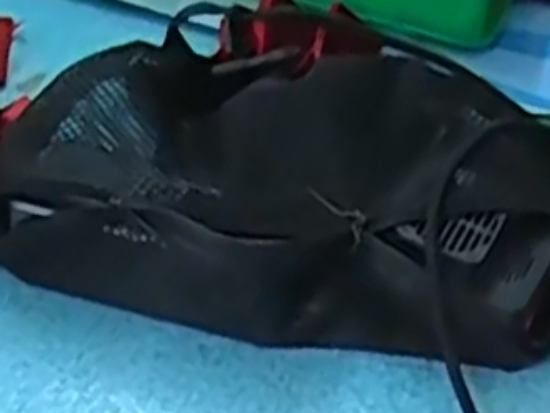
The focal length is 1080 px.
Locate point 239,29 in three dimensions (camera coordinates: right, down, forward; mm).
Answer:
(-17, -86, 524)

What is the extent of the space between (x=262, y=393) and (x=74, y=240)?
0.106 meters

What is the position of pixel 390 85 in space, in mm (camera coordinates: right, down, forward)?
(57, -60, 533)

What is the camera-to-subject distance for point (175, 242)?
0.455 meters

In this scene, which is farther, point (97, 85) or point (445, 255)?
point (97, 85)

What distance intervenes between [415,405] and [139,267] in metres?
0.134

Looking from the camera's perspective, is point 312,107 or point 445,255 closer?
point 445,255

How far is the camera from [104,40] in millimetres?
681

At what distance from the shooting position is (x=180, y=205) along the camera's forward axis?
1.501 ft

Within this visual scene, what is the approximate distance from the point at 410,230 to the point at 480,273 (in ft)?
0.115

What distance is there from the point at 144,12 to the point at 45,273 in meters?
0.258

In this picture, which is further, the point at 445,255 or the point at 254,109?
the point at 254,109

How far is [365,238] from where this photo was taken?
0.467 meters

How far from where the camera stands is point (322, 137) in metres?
0.498

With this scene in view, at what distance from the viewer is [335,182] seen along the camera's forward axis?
0.487 metres

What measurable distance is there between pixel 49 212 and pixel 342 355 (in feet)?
0.471

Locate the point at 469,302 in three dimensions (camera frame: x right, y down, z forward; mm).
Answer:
(83, 41, 457)

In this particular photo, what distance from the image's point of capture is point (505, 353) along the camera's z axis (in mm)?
473

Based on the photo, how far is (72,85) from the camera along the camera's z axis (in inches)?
19.98

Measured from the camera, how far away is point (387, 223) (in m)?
0.468
